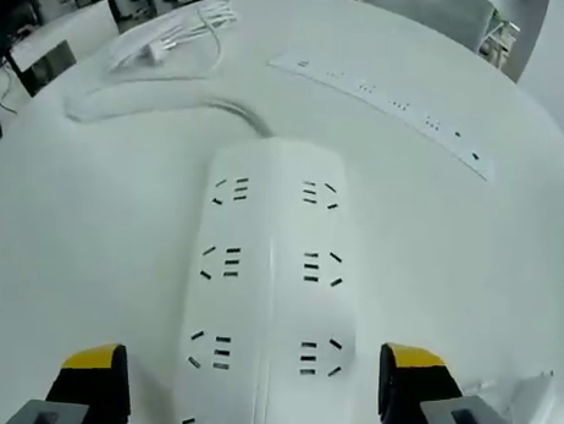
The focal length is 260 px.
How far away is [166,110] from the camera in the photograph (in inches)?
9.33

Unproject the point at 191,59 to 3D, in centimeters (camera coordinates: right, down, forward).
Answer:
(-11.9, -21.8, 30.1)

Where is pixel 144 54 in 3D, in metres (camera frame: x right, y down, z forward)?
(-0.198, -0.249, 0.300)

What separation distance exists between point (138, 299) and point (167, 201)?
0.250 feet

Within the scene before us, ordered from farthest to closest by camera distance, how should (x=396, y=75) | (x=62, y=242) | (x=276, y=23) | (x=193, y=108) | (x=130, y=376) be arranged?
(x=276, y=23) > (x=396, y=75) > (x=193, y=108) > (x=62, y=242) > (x=130, y=376)

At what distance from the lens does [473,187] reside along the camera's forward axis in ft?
0.669

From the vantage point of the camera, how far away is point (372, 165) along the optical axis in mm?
205

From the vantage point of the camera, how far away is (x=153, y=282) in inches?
5.84

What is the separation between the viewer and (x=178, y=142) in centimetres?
21.2

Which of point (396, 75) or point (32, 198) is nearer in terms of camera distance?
point (32, 198)

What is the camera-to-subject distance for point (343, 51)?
322 mm

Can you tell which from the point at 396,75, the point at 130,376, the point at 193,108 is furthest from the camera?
the point at 396,75

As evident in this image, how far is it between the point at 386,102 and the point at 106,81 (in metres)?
0.386

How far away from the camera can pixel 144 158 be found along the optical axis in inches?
7.97

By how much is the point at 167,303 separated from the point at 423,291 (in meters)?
0.170

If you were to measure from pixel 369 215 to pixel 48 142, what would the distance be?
38.1 cm

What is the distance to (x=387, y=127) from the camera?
232mm

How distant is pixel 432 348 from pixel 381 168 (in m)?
0.145

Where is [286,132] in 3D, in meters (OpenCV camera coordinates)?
(0.005, -0.069, 0.219)

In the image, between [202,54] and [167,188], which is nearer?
[167,188]

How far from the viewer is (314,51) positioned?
0.314m

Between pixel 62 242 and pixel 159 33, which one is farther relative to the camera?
pixel 159 33

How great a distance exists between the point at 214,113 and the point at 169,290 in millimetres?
170
